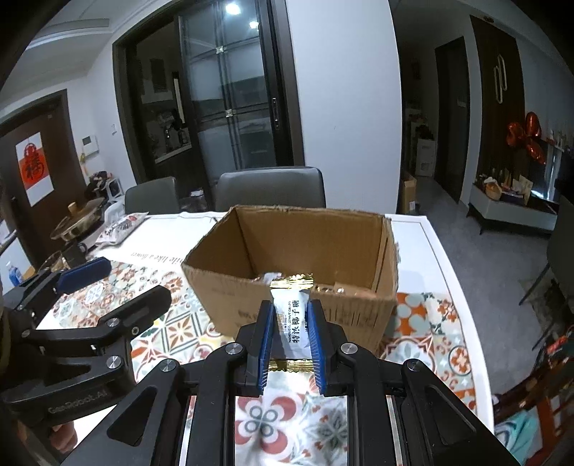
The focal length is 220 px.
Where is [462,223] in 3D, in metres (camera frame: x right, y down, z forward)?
(1.728, -0.233, 1.727)

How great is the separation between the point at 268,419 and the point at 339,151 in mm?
1299

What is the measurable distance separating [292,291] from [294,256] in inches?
9.39

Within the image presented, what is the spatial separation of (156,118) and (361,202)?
2722 millimetres

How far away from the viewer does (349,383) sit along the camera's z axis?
2.44 inches

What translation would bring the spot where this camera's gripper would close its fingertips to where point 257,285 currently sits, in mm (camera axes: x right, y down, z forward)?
(-31, -1, 71)

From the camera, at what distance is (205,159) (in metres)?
1.52

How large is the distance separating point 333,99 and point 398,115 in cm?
37.6

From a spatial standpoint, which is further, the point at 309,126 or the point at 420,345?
the point at 309,126

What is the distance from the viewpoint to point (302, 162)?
1.29 m

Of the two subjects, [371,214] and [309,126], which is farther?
[309,126]

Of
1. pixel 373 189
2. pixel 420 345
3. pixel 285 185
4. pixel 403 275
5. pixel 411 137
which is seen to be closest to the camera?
pixel 420 345

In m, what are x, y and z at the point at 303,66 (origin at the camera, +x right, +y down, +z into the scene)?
(0.072, -1.001, 0.927)

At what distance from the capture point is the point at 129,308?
0.09 meters

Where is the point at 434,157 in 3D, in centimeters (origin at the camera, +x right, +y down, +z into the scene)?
(216.9, -133.8, 260.8)

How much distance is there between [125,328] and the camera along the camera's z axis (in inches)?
3.14

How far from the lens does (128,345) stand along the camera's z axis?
2.98 inches

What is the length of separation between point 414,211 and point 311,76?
1078 mm

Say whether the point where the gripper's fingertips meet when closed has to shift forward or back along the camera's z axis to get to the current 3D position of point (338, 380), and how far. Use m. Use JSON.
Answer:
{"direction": "back", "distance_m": 0.066}

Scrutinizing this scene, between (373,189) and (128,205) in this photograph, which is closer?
(128,205)

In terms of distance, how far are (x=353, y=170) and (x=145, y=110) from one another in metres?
2.41

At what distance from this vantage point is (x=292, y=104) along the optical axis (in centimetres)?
108.1

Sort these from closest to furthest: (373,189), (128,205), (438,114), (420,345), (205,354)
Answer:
1. (420,345)
2. (205,354)
3. (128,205)
4. (373,189)
5. (438,114)

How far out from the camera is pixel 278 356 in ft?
0.35

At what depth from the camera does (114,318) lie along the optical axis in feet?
0.26

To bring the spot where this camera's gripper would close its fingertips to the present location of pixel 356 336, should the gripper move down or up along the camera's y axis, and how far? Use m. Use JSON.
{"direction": "down", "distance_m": 0.056}

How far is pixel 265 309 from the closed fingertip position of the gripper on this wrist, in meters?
0.03
